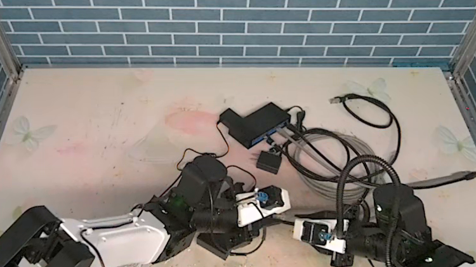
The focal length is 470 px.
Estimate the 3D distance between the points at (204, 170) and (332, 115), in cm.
55.3
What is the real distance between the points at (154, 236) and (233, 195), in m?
0.209
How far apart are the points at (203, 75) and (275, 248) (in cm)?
50.4
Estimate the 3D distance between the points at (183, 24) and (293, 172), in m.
0.460
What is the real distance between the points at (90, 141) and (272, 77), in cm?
48.7
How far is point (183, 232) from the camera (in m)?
0.685
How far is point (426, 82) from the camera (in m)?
1.239
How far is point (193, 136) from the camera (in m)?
1.099
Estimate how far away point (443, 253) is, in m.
0.666
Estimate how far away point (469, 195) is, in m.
1.011
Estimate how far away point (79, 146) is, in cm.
108.1
